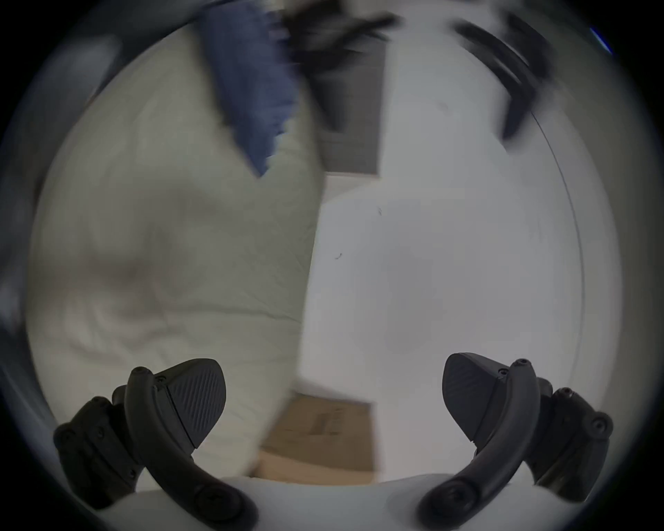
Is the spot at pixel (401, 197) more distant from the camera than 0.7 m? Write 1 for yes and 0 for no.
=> 1
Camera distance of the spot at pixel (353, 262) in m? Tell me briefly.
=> Close to 1.21 m.
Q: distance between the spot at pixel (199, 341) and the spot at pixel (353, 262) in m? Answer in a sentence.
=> I'd say 0.99 m.
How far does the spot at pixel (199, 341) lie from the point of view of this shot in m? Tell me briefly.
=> About 0.33 m.
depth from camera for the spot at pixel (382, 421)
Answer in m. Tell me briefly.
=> Close to 1.02 m.
